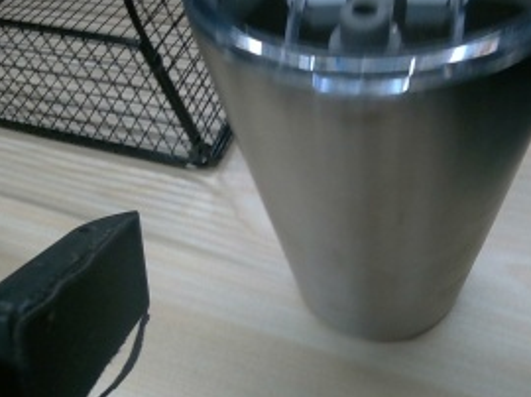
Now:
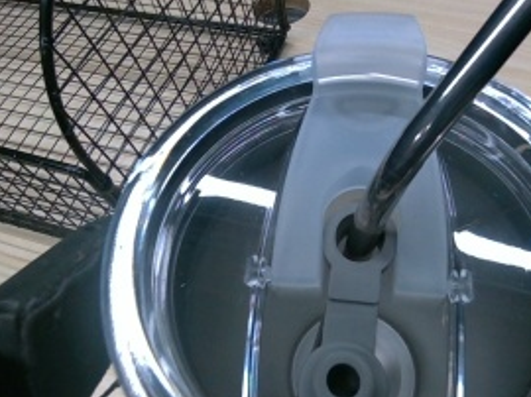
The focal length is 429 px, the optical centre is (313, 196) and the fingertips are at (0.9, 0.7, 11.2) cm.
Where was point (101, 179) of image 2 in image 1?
[153, 54]
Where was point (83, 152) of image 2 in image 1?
[139, 21]
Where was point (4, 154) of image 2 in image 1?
[70, 33]
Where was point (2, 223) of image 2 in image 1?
[57, 141]
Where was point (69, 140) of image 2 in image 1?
[130, 12]
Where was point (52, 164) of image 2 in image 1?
[111, 38]
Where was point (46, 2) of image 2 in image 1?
out of view
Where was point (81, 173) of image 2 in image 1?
[136, 44]
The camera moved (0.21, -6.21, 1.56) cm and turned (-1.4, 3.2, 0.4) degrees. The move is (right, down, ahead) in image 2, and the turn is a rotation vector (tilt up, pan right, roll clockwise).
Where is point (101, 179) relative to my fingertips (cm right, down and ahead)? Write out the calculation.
Match in image 1: (153, 54)
Lens distortion: small
Corrected for the turn = (153, 54) rotated by (1.4, -3.2, -0.4) degrees = (123, 40)
Shift in y = 40 − 179 = -139 px
Pixels from centre = 40 − 196 = -156 px
Depth = (focal length × move down − pixels from centre × move ahead) / shift = (429 × (-6.21) − (-156) × 1.56) / (-139) = (-2664.09 − (-243.36)) / (-139) = -2420.73 / (-139) = 17.4 cm
Right of the camera = (x − centre x) × depth / focal length = (101 − 313) × 17.4 / 429 = -8.6 cm
Down from the camera = (y − centre y) × depth / focal length = (179 − 196) × 17.4 / 429 = -0.7 cm
Offset = (right, down, depth) − fingertips = (-8.6, -0.7, 17.4) − (0.9, 0.7, 11.2) = (-9.5, -1.4, 6.2) cm
Between the fingers? no
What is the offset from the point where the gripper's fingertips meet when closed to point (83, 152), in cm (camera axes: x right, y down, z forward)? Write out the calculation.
Match in image 1: (139, 21)
Lens distortion: small
Corrected for the turn = (139, 21) rotated by (1.4, -3.2, -0.4) degrees = (107, 5)
Shift in y = 5 − 152 = -147 px
Pixels from centre = 5 − 196 = -191 px
Depth = (focal length × move down − pixels from centre × move ahead) / shift = (429 × (-6.21) − (-191) × 1.56) / (-147) = (-2664.09 − (-297.96)) / (-147) = -2366.13 / (-147) = 16.1 cm
Right of the camera = (x − centre x) × depth / focal length = (83 − 313) × 16.1 / 429 = -8.6 cm
Down from the camera = (y − centre y) × depth / focal length = (152 − 196) × 16.1 / 429 = -1.7 cm
Offset = (right, down, depth) − fingertips = (-8.6, -1.7, 16.1) − (0.9, 0.7, 11.2) = (-9.5, -2.4, 4.9) cm
Between the fingers? no
